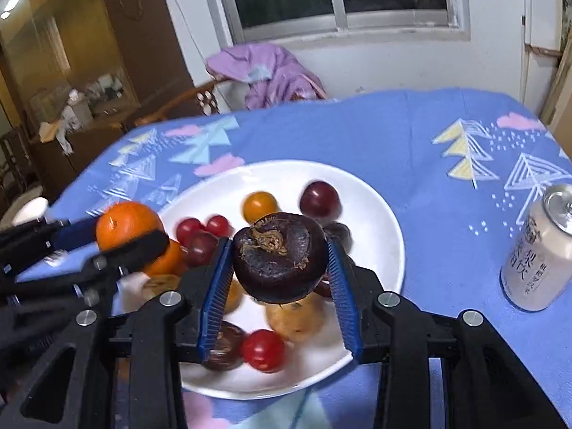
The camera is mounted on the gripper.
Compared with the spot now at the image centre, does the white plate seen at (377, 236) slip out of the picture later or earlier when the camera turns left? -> Earlier
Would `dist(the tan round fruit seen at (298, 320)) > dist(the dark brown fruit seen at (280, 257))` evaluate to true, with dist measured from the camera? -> Yes
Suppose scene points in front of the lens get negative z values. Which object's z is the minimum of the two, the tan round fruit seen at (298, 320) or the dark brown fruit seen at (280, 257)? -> The tan round fruit
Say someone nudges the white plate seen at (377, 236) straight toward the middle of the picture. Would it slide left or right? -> Left
